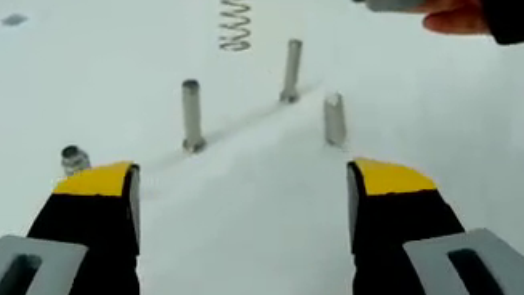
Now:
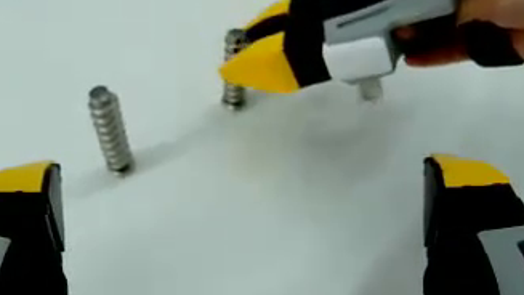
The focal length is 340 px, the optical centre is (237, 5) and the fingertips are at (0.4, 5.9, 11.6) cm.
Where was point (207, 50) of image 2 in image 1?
[172, 94]
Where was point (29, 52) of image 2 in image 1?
[9, 96]
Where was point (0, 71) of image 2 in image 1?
out of view
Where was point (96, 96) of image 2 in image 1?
[68, 156]
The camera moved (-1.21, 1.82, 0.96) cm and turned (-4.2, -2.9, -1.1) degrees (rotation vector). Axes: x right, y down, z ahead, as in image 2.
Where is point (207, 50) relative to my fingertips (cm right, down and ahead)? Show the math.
In image 1: (172, 94)
Lens distortion: too large to triangulate
Estimated depth ≈ 28.7 cm
Right of the camera = (x - centre x) · depth / focal length = (207 - 237) · 28.7 / 340 = -2.5 cm
Down from the camera = (y - centre y) · depth / focal length = (50 - 5) · 28.7 / 340 = 3.8 cm
Offset = (right, down, depth) - fingertips = (-2.5, 3.8, 28.7) - (0.4, 5.9, 11.6) = (-2.9, -2.1, 17.1) cm
Between the fingers? no
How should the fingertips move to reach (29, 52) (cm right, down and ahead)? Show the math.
In image 1: (9, 96)
Lens distortion: too large to triangulate
Estimated depth ≈ 26.5 cm
Right of the camera ≈ -18.8 cm
Down from the camera ≈ 4.2 cm
Offset = (right, down, depth) - fingertips = (-18.8, 4.2, 26.5) - (0.4, 5.9, 11.6) = (-19.2, -1.7, 14.9) cm
Between the fingers? no
